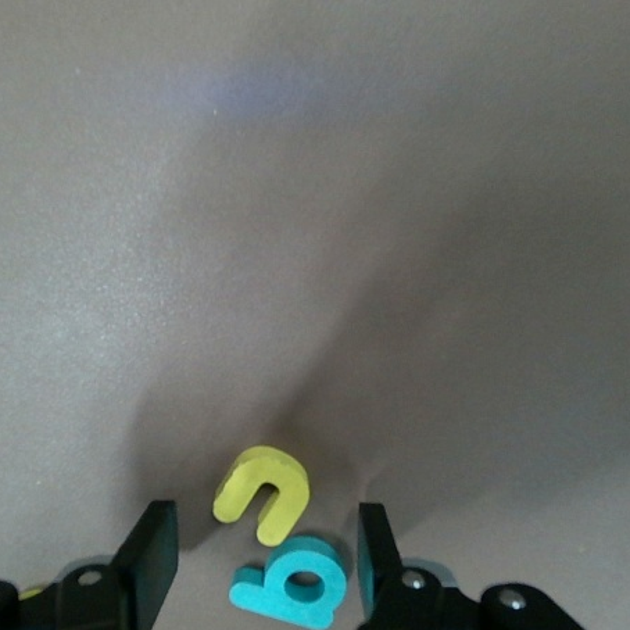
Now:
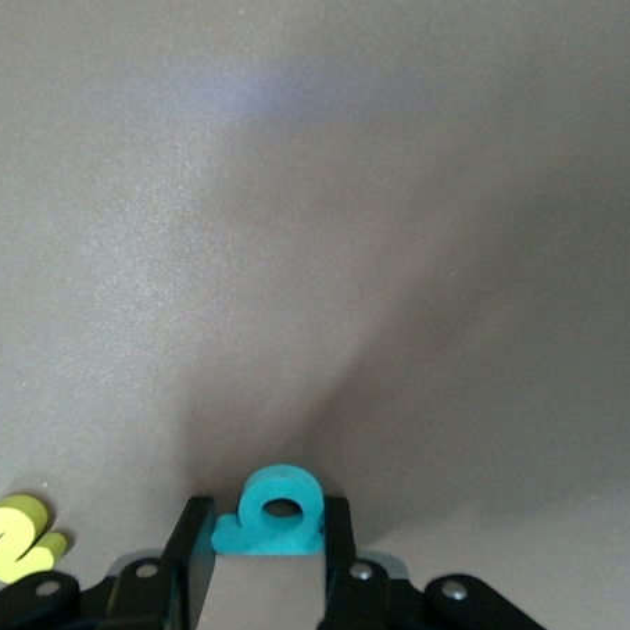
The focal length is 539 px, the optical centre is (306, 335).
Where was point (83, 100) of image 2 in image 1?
[89, 215]
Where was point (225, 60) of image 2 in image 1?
[223, 173]
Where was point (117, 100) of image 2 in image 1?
[122, 214]
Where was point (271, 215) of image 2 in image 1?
[272, 312]
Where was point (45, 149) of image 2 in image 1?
[53, 261]
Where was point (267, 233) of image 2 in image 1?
[269, 328]
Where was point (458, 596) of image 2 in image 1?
on the gripper
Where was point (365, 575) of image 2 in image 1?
on the gripper
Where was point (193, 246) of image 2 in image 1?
[200, 343]
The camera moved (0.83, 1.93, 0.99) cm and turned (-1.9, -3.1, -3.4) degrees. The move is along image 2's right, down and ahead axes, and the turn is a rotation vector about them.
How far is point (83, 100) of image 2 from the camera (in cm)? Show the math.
Match in image 1: (89, 215)
Lens distortion: small
Without the rotation = (89, 215) rotated by (1.9, 3.1, 3.4) degrees = (128, 187)
Shift in y = 187 − 100 = 87 px
Pixels from centre = 187 − 335 = -148 px
Depth = (focal length × move down − pixels from centre × move ahead) / shift = (539 × 1.93 − (-148) × 0.99) / 87 = (1040.27 − (-146.52)) / 87 = 1186.79 / 87 = 13.6 cm
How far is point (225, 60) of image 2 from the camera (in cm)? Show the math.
Match in image 1: (223, 173)
Lens distortion: small
Without the rotation = (223, 173) rotated by (1.9, 3.1, 3.4) degrees = (262, 151)
Shift in y = 151 − 60 = 91 px
Pixels from centre = 151 − 335 = -184 px
Depth = (focal length × move down − pixels from centre × move ahead) / shift = (539 × 1.93 − (-184) × 0.99) / 91 = (1040.27 − (-182.16)) / 91 = 1222.43 / 91 = 13.4 cm
